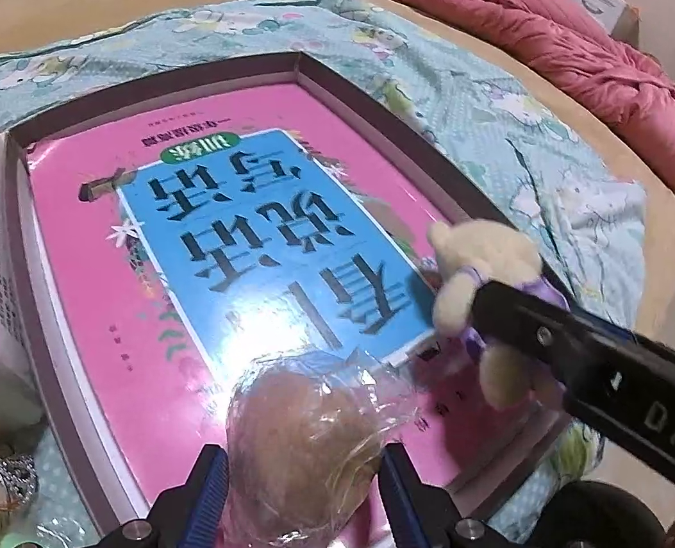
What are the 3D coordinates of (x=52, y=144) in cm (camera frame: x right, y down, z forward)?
(-17.5, -9.3, 19.4)

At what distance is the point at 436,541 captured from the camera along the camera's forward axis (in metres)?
0.065

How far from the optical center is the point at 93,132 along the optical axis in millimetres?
210

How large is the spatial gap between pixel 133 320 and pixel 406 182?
17.7cm

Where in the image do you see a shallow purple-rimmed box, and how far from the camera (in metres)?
(348, 90), 0.260 metres

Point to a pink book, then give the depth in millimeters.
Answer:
(84, 264), 159 millimeters

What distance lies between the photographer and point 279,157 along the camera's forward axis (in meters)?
0.230

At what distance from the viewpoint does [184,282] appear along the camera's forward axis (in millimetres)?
165

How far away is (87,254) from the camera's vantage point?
16.3 cm

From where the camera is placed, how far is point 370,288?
18.6 cm

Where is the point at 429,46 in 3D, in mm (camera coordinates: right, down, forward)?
(115, -286, 420)

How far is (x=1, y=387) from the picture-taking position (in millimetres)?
93

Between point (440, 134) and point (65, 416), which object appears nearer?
point (65, 416)

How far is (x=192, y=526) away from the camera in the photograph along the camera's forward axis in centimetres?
6.8

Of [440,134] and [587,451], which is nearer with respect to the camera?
[587,451]

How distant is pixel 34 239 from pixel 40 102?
200 millimetres

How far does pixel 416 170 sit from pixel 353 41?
25.3cm

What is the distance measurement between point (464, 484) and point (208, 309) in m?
0.130

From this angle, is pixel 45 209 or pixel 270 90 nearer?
pixel 45 209

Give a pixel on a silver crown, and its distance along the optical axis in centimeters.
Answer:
(18, 479), 9.8 centimeters
